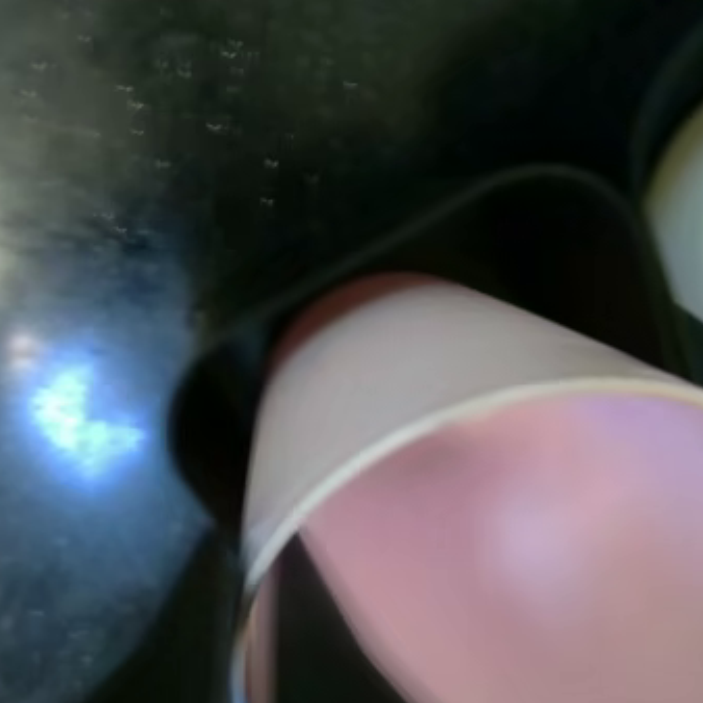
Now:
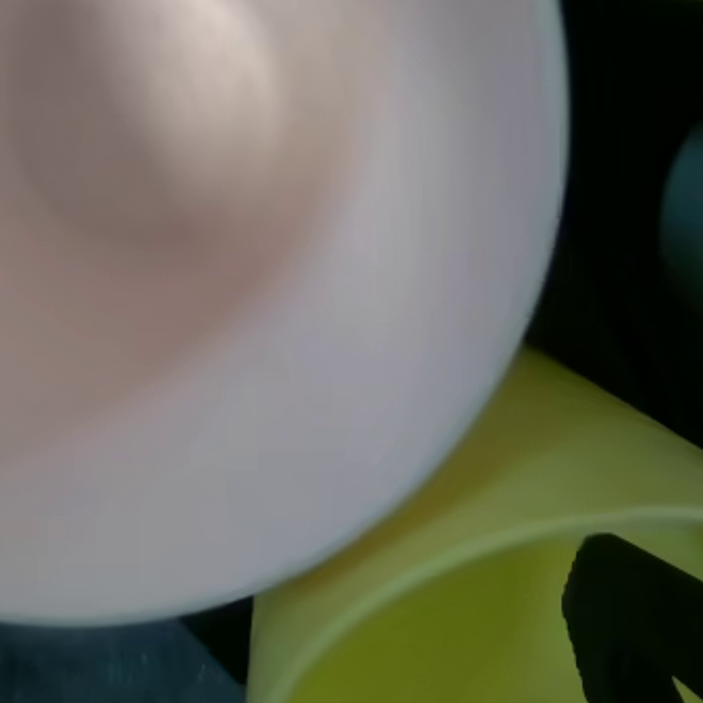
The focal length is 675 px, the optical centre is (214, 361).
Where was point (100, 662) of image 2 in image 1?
out of view
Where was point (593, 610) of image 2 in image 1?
on the gripper
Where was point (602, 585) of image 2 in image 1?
on the gripper
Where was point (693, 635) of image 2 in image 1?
on the gripper
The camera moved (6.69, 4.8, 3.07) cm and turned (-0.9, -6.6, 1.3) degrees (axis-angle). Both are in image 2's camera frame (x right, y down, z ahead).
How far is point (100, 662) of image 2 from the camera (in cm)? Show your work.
In image 1: out of view, so can't triangulate
Depth by eye ≈ 18.9 cm
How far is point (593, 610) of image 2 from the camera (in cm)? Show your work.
In image 1: it moves with the camera, so can't triangulate
Depth by eye ≈ 9.0 cm
